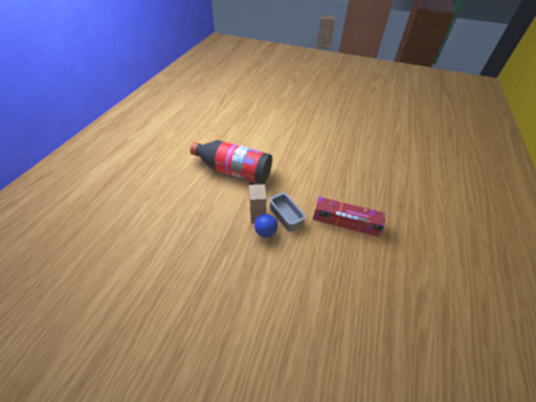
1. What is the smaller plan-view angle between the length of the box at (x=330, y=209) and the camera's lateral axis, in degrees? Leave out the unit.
18
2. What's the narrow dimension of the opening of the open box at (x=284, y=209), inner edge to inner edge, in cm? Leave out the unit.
3.1
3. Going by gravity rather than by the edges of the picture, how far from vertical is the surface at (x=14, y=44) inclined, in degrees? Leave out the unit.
0
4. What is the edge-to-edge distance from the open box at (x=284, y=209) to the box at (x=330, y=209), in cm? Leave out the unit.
1.9
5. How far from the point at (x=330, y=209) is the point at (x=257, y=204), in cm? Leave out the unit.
13.6
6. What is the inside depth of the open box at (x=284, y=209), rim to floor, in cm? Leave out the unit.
2.0
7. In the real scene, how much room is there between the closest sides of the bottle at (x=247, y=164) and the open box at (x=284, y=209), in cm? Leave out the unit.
4.6
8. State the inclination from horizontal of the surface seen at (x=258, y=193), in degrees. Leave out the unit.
0
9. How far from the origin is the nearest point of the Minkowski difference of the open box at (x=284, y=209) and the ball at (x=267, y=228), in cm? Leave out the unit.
1.5
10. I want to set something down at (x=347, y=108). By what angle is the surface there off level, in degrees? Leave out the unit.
0
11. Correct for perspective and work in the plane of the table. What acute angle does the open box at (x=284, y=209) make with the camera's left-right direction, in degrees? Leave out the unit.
58
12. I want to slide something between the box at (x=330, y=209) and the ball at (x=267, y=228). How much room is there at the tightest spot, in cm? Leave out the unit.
7.4
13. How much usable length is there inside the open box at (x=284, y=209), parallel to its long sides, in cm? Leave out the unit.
6.8
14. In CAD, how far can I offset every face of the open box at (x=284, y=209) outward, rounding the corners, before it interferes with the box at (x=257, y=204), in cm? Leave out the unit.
1.1
